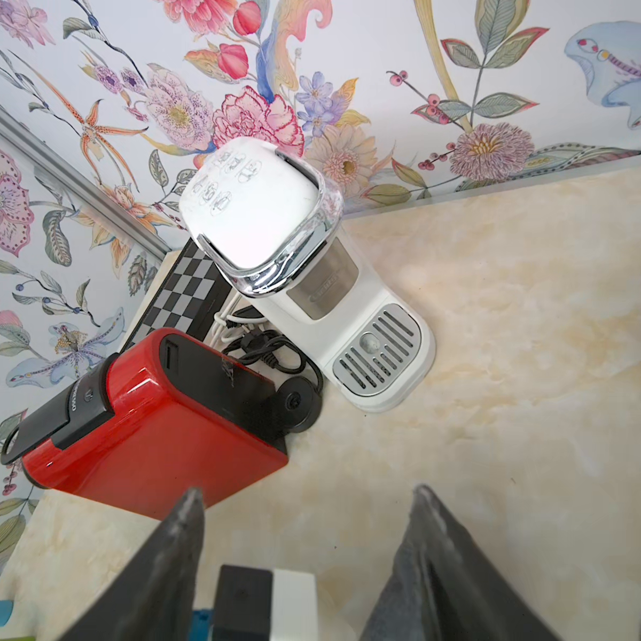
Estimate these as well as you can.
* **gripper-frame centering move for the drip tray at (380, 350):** 3.1 inches right, then 5.0 inches down
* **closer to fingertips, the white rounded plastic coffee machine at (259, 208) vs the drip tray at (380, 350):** the white rounded plastic coffee machine
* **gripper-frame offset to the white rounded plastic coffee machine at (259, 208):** 1.3 inches left, then 1.4 inches up, then 7.2 inches forward
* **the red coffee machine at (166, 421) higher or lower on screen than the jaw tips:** higher
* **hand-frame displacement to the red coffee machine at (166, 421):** 4.9 inches left, then 5.4 inches down, then 6.9 inches forward
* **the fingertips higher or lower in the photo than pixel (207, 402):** lower
